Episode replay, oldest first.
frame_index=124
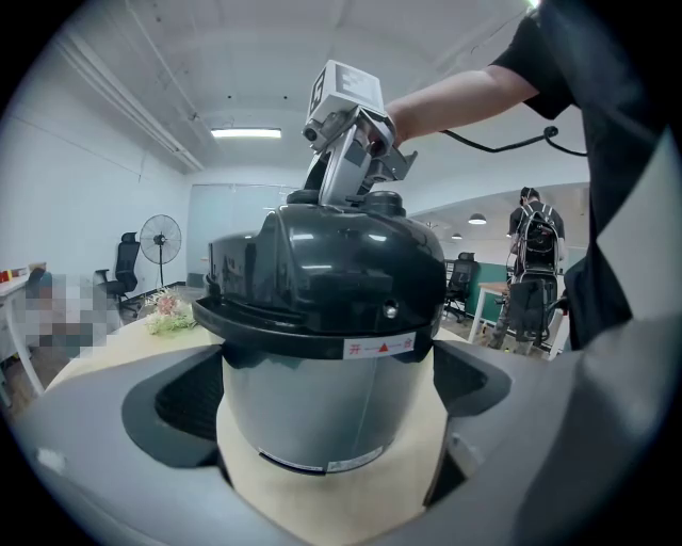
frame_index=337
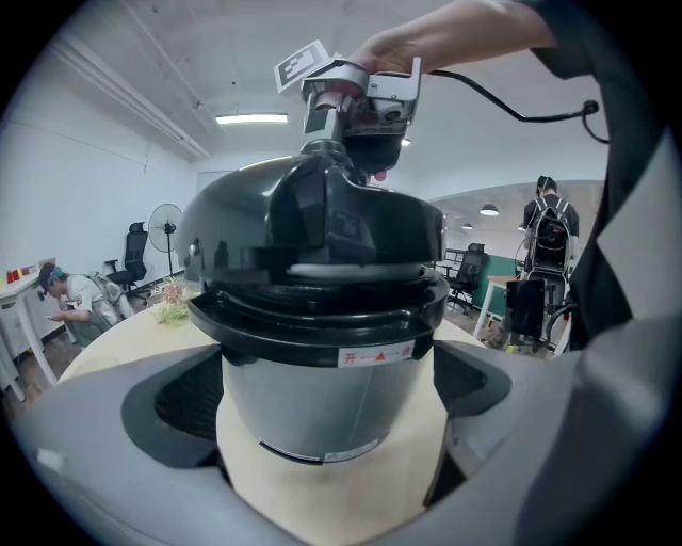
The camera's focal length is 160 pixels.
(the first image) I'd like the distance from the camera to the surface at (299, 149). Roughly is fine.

3.4 metres.

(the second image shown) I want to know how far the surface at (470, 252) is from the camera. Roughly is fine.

2.5 metres.

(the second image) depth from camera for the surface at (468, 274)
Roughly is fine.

2.4 metres.

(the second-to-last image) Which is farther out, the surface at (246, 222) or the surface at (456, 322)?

The surface at (246, 222).

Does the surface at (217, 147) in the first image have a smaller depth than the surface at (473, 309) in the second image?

No.

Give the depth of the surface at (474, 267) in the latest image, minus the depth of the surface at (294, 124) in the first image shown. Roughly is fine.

-0.4 metres.

